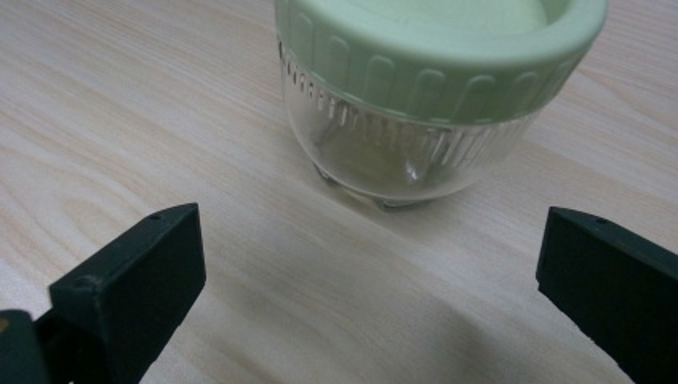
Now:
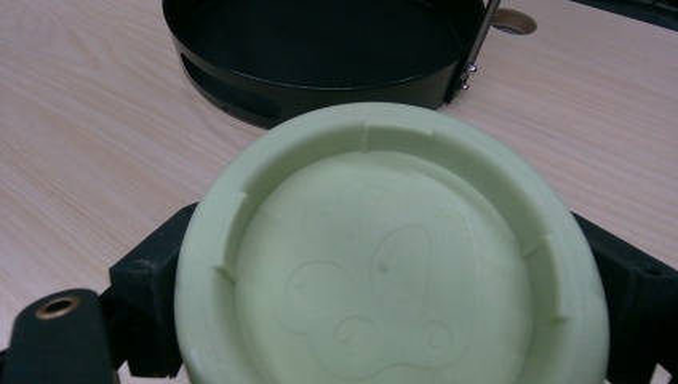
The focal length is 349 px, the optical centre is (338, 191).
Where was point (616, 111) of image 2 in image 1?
out of view
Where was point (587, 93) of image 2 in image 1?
out of view
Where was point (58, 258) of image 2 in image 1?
[51, 31]
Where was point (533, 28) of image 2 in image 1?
out of view
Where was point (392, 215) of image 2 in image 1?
out of view
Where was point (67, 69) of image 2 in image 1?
out of view
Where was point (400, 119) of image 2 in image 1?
out of view
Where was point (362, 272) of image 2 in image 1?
out of view
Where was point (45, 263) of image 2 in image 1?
[37, 33]
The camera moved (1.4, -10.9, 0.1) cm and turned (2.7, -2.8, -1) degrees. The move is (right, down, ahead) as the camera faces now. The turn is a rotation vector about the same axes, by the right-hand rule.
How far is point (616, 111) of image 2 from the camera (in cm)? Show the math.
In image 1: out of view, so can't triangulate
Depth ~ 27.0 cm
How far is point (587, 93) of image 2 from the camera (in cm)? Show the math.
In image 1: out of view, so can't triangulate
Depth ~ 28.1 cm
